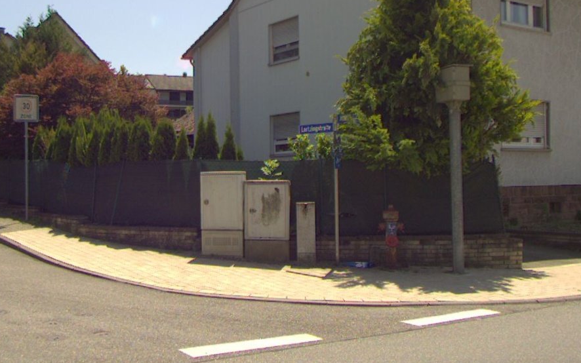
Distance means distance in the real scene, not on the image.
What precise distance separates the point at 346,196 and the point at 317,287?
2973 mm

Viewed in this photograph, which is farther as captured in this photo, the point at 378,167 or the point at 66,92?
the point at 66,92

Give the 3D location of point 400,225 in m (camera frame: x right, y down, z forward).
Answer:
(1.83, 0.73, 11.75)

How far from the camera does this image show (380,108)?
480 inches

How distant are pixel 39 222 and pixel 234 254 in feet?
18.9

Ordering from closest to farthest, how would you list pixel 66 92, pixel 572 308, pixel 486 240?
pixel 572 308, pixel 486 240, pixel 66 92

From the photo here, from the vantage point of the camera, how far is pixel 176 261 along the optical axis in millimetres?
10414

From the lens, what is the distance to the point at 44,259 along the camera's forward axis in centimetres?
1037

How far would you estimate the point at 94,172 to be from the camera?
13.4 meters

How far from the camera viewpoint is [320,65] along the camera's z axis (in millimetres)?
20065

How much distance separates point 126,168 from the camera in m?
12.8

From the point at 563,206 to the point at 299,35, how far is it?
8.88 meters

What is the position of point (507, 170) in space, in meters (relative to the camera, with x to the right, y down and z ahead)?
(5.47, -0.30, 18.19)

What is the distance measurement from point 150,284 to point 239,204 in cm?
269

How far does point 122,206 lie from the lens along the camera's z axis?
12.8 m

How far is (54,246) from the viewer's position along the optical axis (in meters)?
11.5

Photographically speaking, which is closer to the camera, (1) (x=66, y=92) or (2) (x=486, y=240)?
(2) (x=486, y=240)

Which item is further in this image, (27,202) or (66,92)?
(66,92)

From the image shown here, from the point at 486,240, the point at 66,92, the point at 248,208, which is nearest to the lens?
the point at 248,208

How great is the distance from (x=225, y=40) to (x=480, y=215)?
1391 cm

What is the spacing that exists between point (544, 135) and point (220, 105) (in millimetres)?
10771

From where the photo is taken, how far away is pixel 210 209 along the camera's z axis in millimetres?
11295

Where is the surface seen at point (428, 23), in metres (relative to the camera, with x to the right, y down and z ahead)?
(2.38, -2.70, 12.16)
